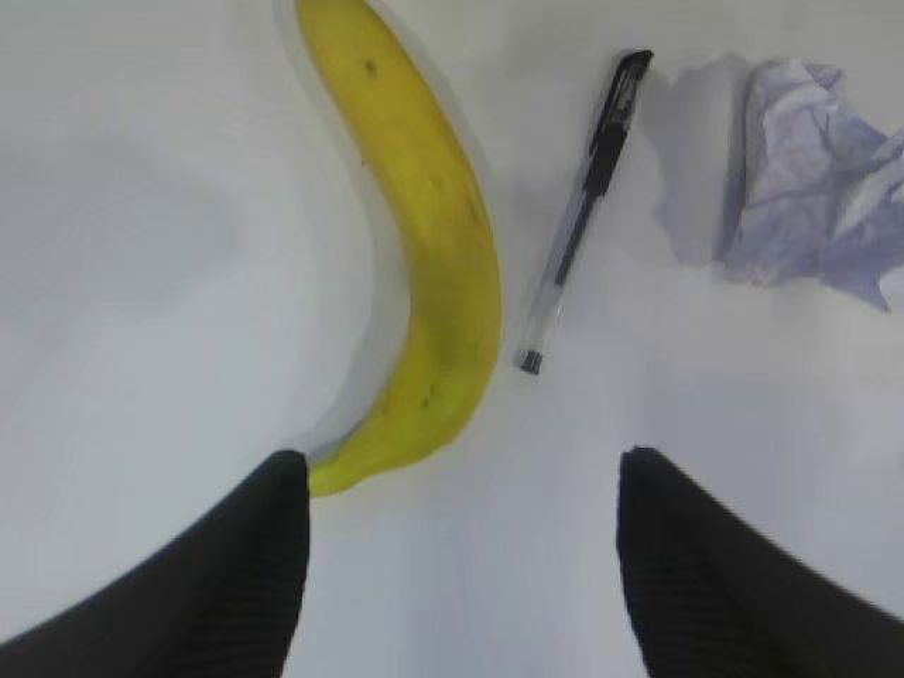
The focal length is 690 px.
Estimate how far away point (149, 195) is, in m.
0.270
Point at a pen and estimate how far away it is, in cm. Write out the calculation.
Location: (610, 134)
Endpoints: (526, 370), (639, 51)
Size in pixels = sqrt((639 - 526)^2 + (370 - 51)^2) = 338 px
Actual size ≈ 15.0 cm
Distance from the camera = focal length * actual size / size in pixels = 690 * 15.0 / 338 = 30.6 cm
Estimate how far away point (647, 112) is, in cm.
31.6
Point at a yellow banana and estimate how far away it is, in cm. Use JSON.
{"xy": [413, 151], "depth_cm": 25.5}
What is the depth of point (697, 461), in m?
0.312
